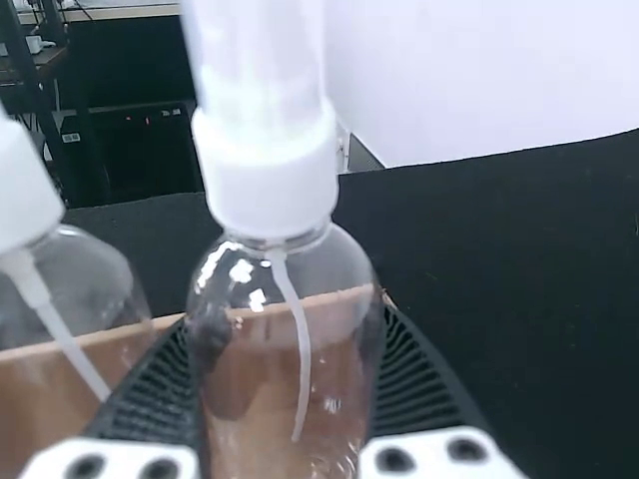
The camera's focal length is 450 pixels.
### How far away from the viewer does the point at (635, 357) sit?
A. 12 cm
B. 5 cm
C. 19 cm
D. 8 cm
C.

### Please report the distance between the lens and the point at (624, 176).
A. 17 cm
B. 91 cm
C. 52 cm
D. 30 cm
D.

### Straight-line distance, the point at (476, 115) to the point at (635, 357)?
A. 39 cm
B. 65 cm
B.

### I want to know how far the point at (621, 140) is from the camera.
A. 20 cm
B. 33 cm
B.

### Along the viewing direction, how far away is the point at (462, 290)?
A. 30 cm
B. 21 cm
B.

